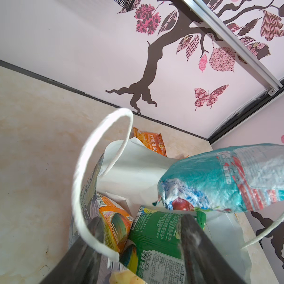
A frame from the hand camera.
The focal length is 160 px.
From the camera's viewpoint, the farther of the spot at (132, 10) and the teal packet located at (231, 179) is the spot at (132, 10).
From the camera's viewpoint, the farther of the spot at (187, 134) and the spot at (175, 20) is the spot at (187, 134).
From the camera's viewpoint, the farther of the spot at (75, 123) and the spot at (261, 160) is the spot at (75, 123).
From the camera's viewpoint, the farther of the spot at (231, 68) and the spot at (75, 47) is the spot at (231, 68).
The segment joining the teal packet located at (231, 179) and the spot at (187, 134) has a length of 77.6 cm.
